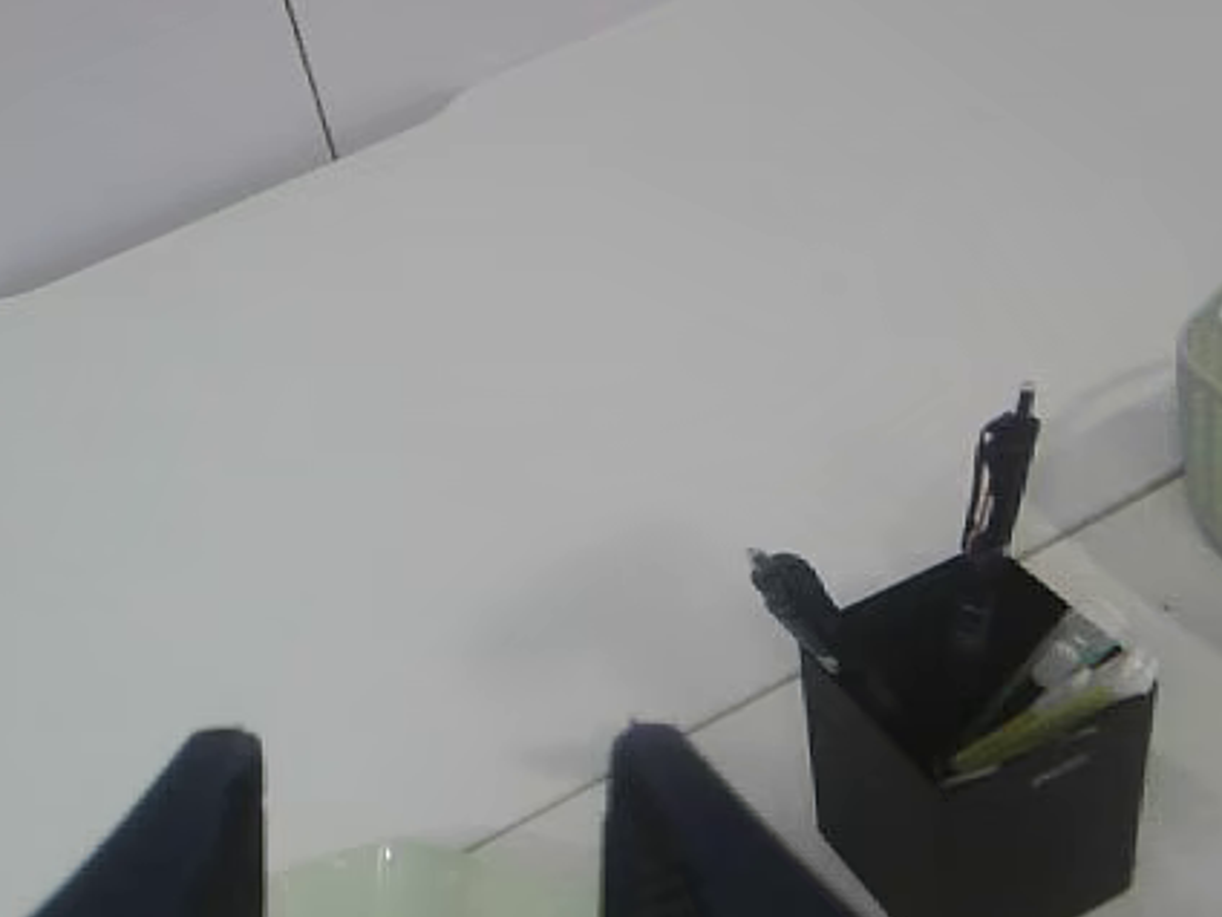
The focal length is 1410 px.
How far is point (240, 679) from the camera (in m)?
0.653
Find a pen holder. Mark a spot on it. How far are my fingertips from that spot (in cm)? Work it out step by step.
Where the fingertips would meet: pixel (431, 828), depth ≈ 12.0 cm
Pen holder: pixel (984, 860), depth ≈ 42.6 cm
Ahead = object depth - fingertip depth = 42.6 - 12.0 = 30.6 cm
Right of the fingertips ≈ 17.0 cm
Down from the fingertips ≈ 8.9 cm
Total distance = √(ahead² + right² + down²) = √(30.6² + 17.0² + 8.9²) = 36.1 cm
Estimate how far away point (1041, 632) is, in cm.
45.8
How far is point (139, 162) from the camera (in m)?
1.001
